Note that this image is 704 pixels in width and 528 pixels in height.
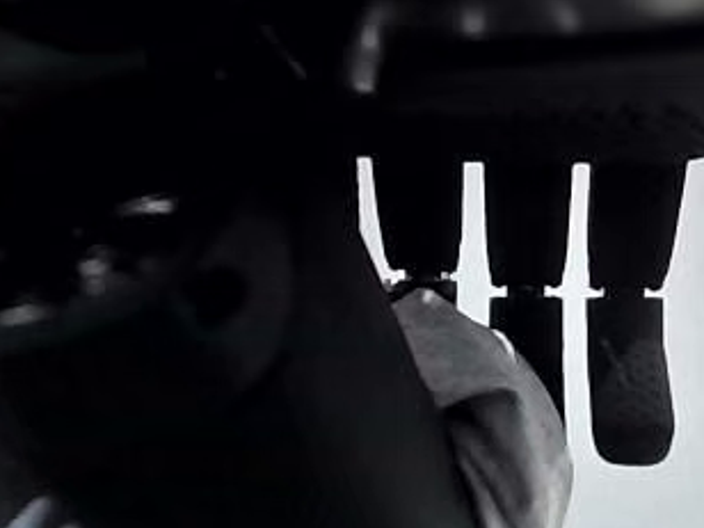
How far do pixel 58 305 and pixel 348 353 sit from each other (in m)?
0.020

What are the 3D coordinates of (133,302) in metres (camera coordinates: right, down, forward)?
(-0.013, 0.003, 0.046)

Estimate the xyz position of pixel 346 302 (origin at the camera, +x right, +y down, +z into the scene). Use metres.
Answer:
(0.000, 0.003, 0.056)

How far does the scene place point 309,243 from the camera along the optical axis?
5.4cm

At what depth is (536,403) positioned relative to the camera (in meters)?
0.088

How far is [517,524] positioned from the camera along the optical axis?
0.262ft

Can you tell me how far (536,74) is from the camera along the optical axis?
0.051 m

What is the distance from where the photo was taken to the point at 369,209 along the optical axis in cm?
28.3

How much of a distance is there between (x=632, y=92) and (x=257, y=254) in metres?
0.031

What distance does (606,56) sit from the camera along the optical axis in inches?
1.97

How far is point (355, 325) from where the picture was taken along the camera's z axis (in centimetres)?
5.7

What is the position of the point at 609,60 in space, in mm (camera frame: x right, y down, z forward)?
(19, -15, 50)

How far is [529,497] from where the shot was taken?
3.18 inches

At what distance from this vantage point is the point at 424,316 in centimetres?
9.3
